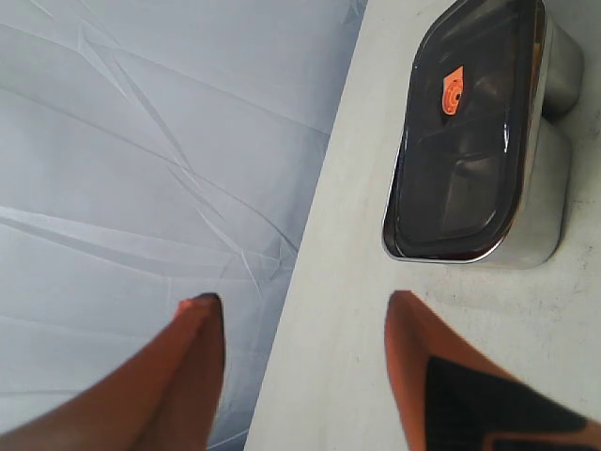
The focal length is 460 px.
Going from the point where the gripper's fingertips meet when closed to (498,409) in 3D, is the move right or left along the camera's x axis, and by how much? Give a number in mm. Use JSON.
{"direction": "right", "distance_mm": 27}

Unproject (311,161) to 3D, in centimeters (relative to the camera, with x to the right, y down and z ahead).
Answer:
(2.0, -7.3, 77.3)

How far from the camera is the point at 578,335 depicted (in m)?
0.301

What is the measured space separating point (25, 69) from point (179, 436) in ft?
2.088

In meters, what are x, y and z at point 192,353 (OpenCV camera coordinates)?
(-0.021, 0.029, 0.090)

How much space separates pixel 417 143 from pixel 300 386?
343 millimetres

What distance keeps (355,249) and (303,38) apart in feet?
1.277

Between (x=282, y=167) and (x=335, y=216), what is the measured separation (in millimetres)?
157

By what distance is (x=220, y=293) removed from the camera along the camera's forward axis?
2.315ft

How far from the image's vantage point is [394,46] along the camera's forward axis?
25.35 inches

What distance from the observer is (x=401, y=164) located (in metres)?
0.411

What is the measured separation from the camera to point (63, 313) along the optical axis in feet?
2.001

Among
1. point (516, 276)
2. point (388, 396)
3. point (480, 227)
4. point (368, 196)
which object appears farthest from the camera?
point (368, 196)

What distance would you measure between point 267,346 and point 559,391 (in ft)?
1.632

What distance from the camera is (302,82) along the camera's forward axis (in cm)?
76.5

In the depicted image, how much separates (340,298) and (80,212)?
14.20 inches

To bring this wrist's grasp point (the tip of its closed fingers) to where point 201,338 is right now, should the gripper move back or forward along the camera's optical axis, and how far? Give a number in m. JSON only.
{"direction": "back", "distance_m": 0.024}

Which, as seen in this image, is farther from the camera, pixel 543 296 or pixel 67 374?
pixel 67 374

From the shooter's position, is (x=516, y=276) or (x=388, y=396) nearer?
(x=516, y=276)

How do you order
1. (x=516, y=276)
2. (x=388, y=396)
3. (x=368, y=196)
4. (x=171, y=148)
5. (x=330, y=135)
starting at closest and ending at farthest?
(x=516, y=276)
(x=388, y=396)
(x=368, y=196)
(x=171, y=148)
(x=330, y=135)

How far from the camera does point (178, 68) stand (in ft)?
2.220

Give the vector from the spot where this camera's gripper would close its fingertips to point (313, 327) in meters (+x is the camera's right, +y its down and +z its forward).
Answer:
(0.016, 0.125, 0.473)

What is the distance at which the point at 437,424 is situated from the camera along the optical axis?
83mm

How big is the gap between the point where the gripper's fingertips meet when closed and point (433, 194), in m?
0.262

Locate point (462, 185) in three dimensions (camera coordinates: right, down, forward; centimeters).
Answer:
(11.8, -1.4, 33.5)

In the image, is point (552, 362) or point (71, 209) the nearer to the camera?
point (552, 362)

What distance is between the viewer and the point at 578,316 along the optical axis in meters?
0.305
